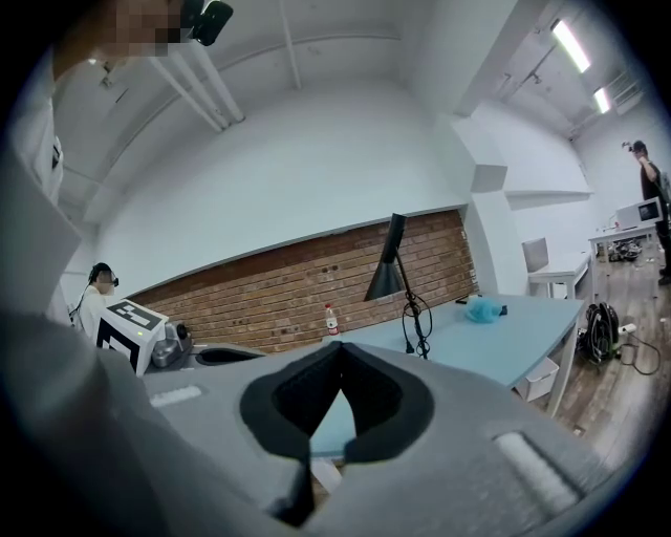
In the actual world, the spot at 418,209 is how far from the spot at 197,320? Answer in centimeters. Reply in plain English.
Roughly 194.3 cm.
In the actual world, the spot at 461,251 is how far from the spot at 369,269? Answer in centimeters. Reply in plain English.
Roughly 76.3 cm.
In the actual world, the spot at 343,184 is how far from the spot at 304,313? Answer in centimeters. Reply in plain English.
Roughly 90.4 cm.
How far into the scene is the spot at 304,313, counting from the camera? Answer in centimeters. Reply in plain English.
104.1 cm or so.
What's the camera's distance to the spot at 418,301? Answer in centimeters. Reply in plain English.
That's 102.7 cm.
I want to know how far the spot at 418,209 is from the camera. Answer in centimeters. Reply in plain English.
Depth: 95.1 cm.
